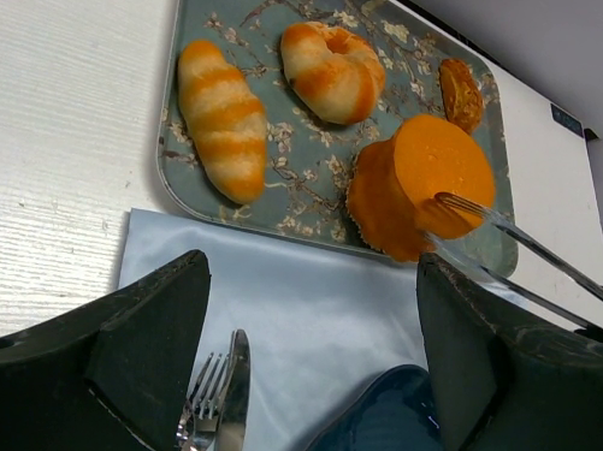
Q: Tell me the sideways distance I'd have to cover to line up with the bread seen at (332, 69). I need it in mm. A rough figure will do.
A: Right by 8 mm
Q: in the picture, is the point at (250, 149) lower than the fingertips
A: No
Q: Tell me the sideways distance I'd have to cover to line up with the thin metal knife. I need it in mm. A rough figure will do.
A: Left by 61 mm
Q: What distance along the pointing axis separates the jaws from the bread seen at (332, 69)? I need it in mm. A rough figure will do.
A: 276 mm
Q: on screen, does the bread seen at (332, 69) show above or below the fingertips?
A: Above
